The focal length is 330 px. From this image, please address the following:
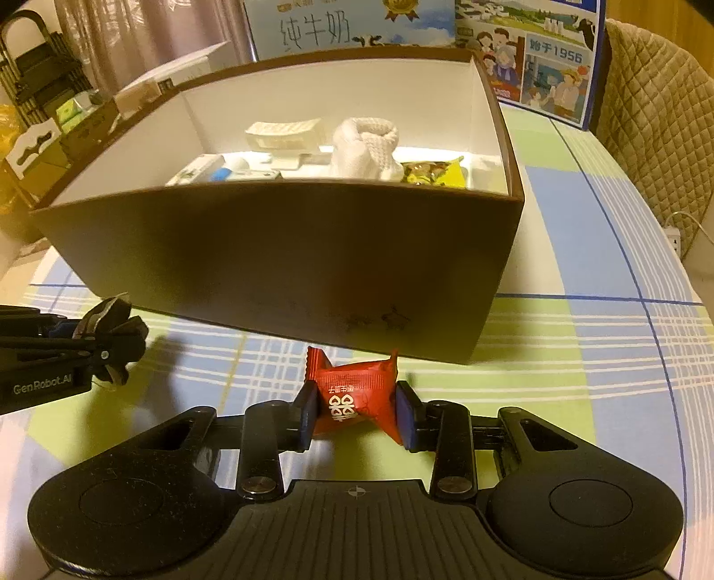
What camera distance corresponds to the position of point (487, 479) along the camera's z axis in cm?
13.7

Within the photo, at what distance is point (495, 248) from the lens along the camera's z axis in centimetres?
11.0

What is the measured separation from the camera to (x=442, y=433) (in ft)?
0.26

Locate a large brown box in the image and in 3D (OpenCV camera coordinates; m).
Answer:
(286, 277), at (-0.033, -0.015, 0.155)

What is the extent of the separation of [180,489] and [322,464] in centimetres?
12.3

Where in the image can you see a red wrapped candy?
[355, 397]

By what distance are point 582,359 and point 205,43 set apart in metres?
1.67

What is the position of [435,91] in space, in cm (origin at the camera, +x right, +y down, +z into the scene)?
(7.6, -20.9, 26.6)

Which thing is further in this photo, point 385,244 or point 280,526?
point 385,244

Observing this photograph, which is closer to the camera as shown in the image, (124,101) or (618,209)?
(618,209)

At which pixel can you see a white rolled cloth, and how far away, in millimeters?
(366, 147), 225 millimeters

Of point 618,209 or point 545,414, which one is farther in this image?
point 618,209

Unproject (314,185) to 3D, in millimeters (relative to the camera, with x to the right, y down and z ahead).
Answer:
(-14, -41, 106)

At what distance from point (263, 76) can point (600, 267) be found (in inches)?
14.65

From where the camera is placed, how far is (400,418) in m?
0.12

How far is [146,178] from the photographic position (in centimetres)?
29.9

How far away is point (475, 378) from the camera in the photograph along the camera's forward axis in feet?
0.59

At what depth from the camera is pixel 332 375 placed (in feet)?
0.45

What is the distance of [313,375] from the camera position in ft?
0.47

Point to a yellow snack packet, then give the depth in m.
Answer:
(431, 173), 0.267 m

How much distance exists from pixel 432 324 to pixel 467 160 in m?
0.23
